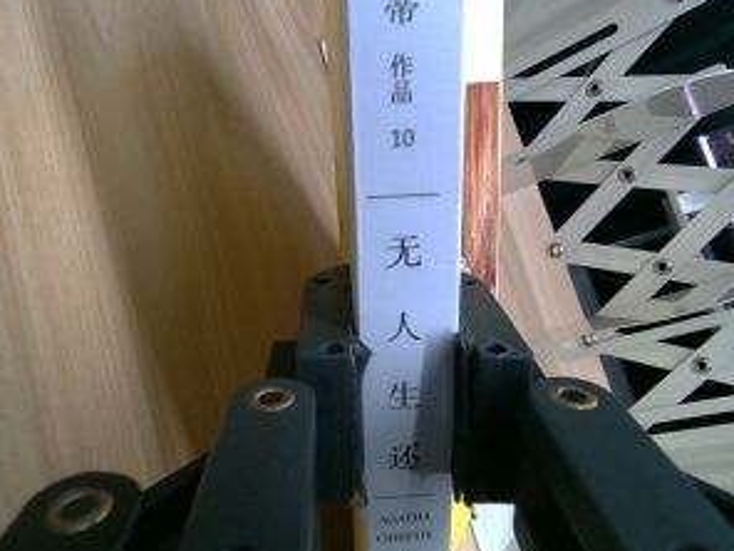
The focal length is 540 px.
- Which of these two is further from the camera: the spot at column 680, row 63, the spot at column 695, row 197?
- the spot at column 680, row 63
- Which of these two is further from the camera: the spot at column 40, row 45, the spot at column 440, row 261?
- the spot at column 40, row 45
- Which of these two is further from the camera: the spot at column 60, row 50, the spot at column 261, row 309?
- the spot at column 261, row 309
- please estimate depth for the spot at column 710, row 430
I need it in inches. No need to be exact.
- approx. 12in
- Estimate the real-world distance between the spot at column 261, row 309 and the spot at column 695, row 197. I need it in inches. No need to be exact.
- approx. 11in
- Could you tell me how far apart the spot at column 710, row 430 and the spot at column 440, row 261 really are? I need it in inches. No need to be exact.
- approx. 12in
